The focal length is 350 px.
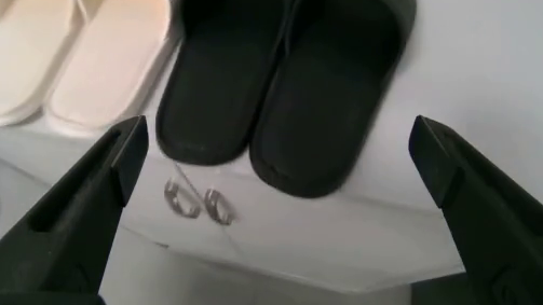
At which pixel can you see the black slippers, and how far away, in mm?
(286, 65), 300 mm

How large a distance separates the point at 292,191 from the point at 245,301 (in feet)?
2.786

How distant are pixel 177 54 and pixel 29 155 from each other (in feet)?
0.731

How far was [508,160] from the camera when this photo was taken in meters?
0.296

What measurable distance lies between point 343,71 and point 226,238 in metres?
0.412

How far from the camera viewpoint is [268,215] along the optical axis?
0.403m

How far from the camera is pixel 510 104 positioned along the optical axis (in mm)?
315

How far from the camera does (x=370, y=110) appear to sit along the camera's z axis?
29.0 centimetres

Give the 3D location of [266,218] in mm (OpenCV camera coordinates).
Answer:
(-7, 78, 420)

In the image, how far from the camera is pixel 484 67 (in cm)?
33.0

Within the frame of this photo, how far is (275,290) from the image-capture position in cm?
102.7

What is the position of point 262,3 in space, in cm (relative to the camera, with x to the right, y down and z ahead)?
(-0.8, -13.3, 31.0)

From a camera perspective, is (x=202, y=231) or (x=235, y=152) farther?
(x=202, y=231)

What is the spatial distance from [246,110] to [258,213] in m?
0.159

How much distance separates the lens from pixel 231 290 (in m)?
1.030

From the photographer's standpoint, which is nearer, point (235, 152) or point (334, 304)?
point (235, 152)

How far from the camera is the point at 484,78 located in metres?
0.325

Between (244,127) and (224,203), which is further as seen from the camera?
(224,203)
